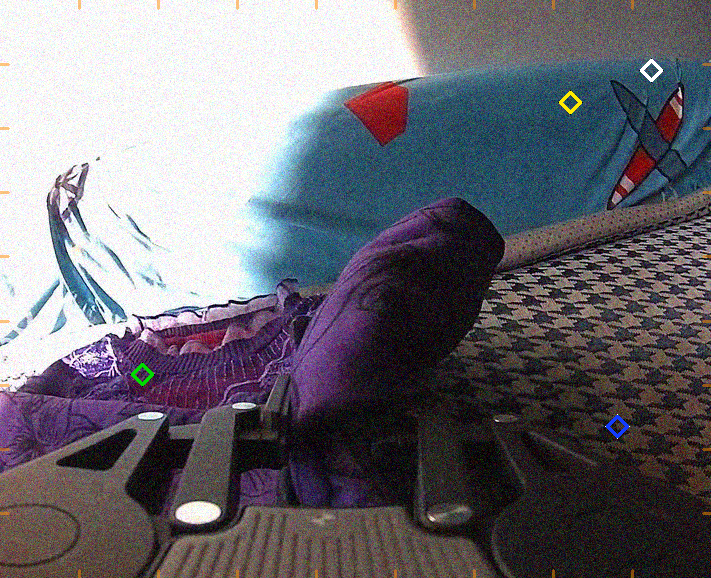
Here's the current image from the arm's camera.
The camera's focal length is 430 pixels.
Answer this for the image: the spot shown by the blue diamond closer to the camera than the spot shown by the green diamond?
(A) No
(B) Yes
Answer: (B)
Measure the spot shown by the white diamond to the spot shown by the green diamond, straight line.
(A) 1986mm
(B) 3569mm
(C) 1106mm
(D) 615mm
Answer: (D)
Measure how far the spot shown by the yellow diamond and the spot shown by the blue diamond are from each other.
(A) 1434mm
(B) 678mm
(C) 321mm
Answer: (C)
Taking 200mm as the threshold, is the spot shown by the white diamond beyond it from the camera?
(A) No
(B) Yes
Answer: (B)
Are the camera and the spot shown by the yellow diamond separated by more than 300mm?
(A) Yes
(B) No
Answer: (A)
